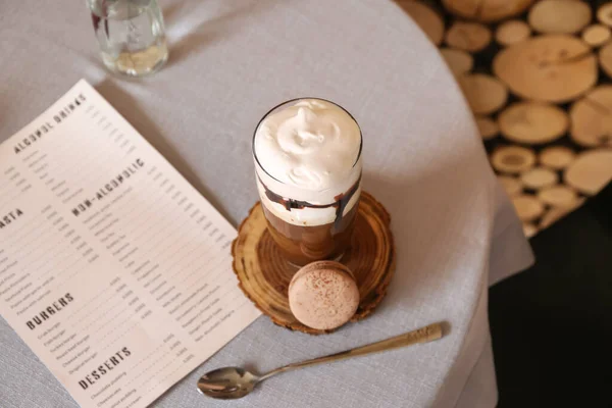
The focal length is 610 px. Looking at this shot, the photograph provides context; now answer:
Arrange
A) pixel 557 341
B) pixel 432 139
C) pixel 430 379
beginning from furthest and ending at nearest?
pixel 557 341, pixel 432 139, pixel 430 379

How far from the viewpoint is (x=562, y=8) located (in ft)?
3.81

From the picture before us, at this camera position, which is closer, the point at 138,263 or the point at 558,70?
the point at 138,263

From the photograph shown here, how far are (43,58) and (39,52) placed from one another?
0.4 inches

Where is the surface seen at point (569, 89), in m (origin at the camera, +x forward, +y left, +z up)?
(1.17, -0.51, 0.22)

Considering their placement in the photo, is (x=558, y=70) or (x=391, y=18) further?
(x=558, y=70)

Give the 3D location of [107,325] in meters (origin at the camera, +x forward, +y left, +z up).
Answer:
(0.60, 0.20, -0.12)

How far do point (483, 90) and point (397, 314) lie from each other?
29.0 inches

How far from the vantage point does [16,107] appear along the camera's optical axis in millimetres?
719

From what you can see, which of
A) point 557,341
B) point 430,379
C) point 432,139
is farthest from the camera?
point 557,341

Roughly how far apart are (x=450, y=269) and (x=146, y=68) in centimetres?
43

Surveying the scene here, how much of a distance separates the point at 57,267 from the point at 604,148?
106cm

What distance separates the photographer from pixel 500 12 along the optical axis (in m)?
1.17

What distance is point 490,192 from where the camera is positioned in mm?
679

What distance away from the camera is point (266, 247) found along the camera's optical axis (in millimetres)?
633

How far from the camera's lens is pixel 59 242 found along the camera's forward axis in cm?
65

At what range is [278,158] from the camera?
0.48 metres

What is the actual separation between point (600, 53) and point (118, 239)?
0.97 meters

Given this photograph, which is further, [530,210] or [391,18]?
[530,210]

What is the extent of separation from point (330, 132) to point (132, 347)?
29 centimetres

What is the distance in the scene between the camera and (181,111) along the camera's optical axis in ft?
2.36

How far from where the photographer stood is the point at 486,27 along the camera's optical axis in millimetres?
1188

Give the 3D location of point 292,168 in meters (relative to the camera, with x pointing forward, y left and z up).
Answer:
(0.48, 0.01, 0.03)
